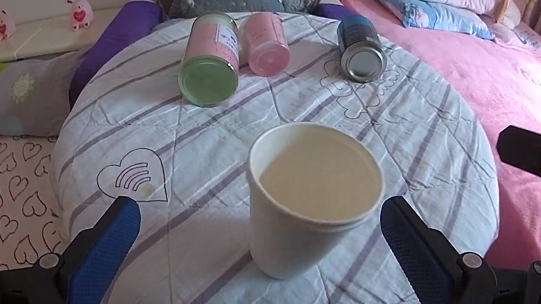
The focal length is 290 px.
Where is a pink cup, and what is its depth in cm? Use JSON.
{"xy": [267, 39], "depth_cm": 35.2}
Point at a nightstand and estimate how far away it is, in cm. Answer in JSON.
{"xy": [29, 40], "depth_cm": 100.4}
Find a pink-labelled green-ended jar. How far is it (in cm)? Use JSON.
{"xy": [211, 66], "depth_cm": 29.4}
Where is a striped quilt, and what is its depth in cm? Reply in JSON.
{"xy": [430, 106], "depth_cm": 34.9}
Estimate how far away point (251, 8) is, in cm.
96.6
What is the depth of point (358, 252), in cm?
19.7
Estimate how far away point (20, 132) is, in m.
0.785
